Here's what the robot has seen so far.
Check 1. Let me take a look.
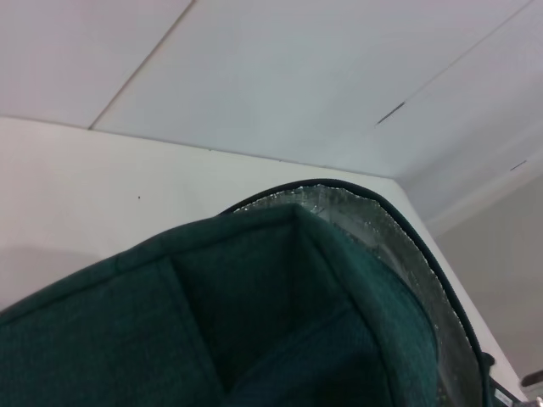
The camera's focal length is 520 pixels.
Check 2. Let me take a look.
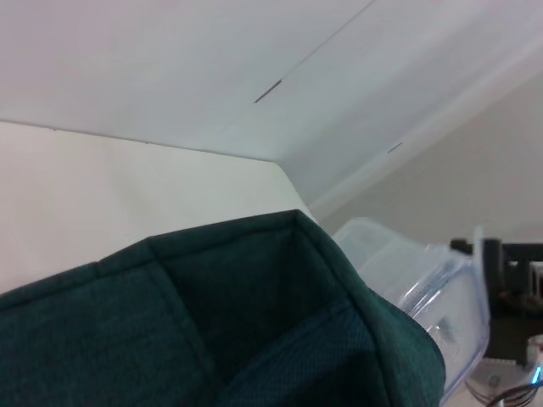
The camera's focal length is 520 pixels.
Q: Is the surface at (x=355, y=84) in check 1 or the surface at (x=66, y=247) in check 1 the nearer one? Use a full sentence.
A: Of the surface at (x=66, y=247) in check 1 and the surface at (x=355, y=84) in check 1, the one nearer the lens is the surface at (x=66, y=247) in check 1.
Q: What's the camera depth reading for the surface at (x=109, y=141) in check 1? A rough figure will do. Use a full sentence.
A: The camera is separated from the surface at (x=109, y=141) in check 1 by 0.43 m.
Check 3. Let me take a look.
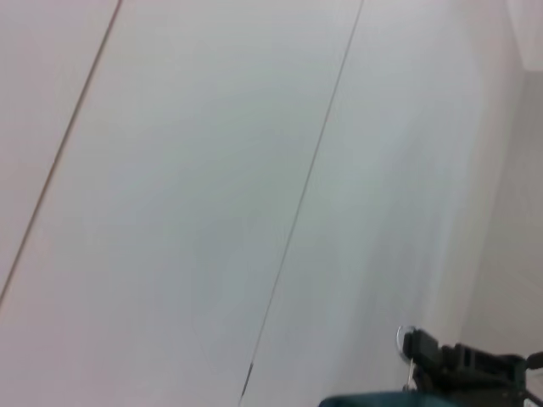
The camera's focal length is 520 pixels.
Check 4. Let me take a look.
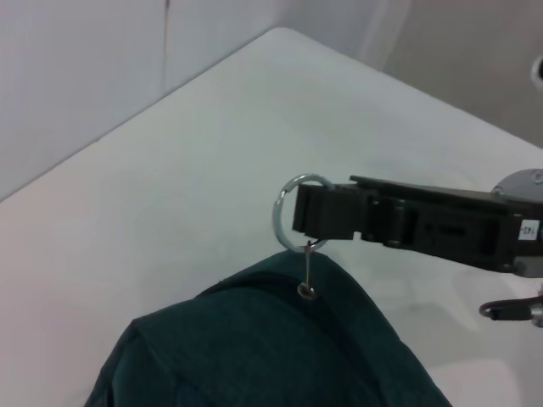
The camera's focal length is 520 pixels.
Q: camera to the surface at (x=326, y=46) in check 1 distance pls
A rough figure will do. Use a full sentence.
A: The range from the camera to the surface at (x=326, y=46) in check 1 is 0.46 m.
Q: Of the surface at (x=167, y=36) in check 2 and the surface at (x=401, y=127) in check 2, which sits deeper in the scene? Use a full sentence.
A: In terms of distance to the camera, between the surface at (x=167, y=36) in check 2 and the surface at (x=401, y=127) in check 2 the larger belongs to the surface at (x=401, y=127) in check 2.
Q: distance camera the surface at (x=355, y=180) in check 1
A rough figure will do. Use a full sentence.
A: The surface at (x=355, y=180) in check 1 has a depth from the camera of 0.77 m.
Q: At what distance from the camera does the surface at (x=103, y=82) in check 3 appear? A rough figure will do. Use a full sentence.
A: The camera sees the surface at (x=103, y=82) in check 3 at a depth of 0.44 m.
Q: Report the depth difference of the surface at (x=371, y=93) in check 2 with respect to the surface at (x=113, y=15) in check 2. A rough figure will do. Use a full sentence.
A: The distance from the camera to the surface at (x=371, y=93) in check 2 exceeds that to the surface at (x=113, y=15) in check 2 by 0.44 m.
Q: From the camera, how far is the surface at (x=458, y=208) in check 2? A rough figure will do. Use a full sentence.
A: Along the camera's viewing axis, the surface at (x=458, y=208) in check 2 is 1.35 m out.
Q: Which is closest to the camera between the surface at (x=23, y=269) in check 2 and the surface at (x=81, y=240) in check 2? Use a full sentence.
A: Weighing the surface at (x=23, y=269) in check 2 against the surface at (x=81, y=240) in check 2 for camera distance, the nearer is the surface at (x=23, y=269) in check 2.
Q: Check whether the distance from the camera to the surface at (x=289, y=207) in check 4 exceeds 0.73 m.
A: No
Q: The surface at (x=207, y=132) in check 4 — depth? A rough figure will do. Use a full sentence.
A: The depth of the surface at (x=207, y=132) in check 4 is 0.52 m.
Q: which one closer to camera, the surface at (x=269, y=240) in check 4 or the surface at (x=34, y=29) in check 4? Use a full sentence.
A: Comparing the surface at (x=269, y=240) in check 4 with the surface at (x=34, y=29) in check 4, the nearer to the camera is the surface at (x=34, y=29) in check 4.
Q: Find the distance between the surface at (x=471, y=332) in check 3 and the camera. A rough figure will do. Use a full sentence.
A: From where the picture was taken, the surface at (x=471, y=332) in check 3 is about 1.39 m away.
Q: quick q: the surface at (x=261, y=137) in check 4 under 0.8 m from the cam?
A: Yes
